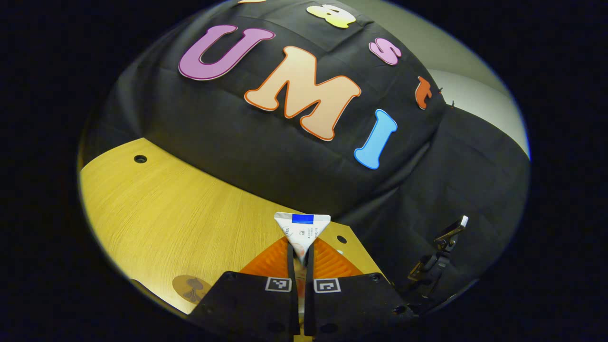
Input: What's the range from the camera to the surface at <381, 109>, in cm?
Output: 52.1
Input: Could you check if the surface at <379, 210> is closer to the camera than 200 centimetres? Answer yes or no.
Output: Yes.
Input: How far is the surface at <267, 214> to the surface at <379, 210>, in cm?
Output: 61.8
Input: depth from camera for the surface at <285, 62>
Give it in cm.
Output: 36.1
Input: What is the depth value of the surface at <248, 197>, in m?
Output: 0.529
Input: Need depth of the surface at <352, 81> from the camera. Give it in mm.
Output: 441
